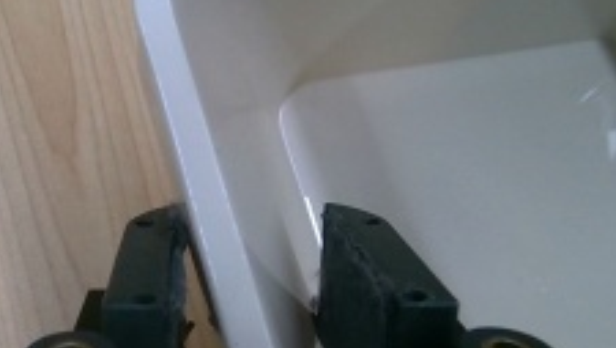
From the camera, how far is the point at <442, 64>? No need to be exact.
19 cm.

State how much farther from the camera the point at <584, 154> is than the point at <42, 163>. No need to be exact.
5 cm.

Tell me the distance between the camera and the point at <132, 267>. No need to be exact.
8 cm.

Can you measure the point at <130, 39> to the point at <132, 267>? No need to be exact.
10 cm.

depth from camera for the point at <318, 1>
No need to be exact.
15 cm.

